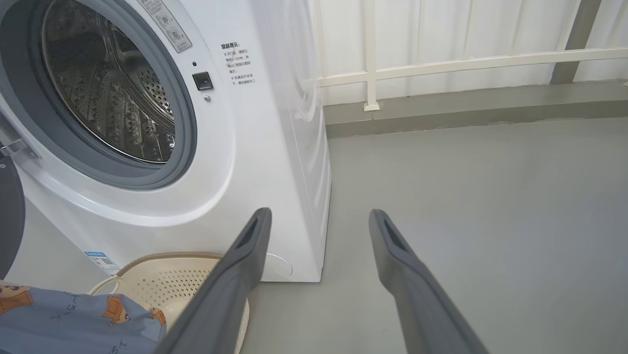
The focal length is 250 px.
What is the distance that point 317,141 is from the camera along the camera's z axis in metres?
0.588

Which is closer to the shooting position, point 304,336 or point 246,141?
point 246,141

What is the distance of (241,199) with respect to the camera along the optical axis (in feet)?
1.382

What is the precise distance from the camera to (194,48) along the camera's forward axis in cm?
30.1

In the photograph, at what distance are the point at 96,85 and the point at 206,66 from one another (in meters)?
0.443

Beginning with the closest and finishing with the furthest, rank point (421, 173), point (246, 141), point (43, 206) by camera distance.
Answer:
point (246, 141)
point (43, 206)
point (421, 173)

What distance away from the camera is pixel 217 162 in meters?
0.398

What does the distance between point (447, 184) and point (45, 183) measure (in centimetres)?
98.9

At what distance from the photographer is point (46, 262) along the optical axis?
75.5 centimetres

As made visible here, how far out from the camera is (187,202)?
0.462 m

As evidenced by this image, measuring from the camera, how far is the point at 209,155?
0.396m

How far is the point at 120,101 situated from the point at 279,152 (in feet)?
1.724

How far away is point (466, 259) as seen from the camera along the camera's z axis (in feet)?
1.806

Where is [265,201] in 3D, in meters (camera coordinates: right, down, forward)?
(-0.081, 0.043, 0.419)

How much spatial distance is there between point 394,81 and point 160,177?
1.050 meters

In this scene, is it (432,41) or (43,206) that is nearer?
(43,206)

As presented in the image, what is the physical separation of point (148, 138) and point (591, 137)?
1.421 m

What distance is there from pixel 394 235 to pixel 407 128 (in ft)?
3.420

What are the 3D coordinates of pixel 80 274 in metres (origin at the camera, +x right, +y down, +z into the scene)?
(-0.696, 0.290, 0.707)

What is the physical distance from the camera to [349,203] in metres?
0.765

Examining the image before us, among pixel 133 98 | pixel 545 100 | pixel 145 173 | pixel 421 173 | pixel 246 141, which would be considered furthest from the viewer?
pixel 545 100

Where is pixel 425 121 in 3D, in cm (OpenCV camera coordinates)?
(46.5, -22.7, 101.4)

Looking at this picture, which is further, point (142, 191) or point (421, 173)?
point (421, 173)
